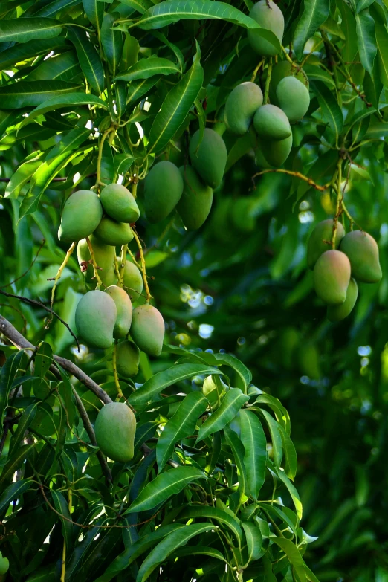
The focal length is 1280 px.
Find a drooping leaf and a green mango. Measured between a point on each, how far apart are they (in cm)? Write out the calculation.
Drooping leaf: at (164, 487), depth: about 194.9 cm
Green mango: at (162, 190), depth: about 221.3 cm
Offset in the image plane: about 47.2 cm
Depth offset = 221.3 - 194.9 = 26.4 cm
Total distance = sqrt(offset in the image plane^2 + depth offset^2) = sqrt(47.2^2 + 26.4^2) = 54.1 cm
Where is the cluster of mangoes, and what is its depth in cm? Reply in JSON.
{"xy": [115, 298], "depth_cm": 201.7}
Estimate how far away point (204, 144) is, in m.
2.259
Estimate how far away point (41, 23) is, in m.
2.076
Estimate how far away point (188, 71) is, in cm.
208.2
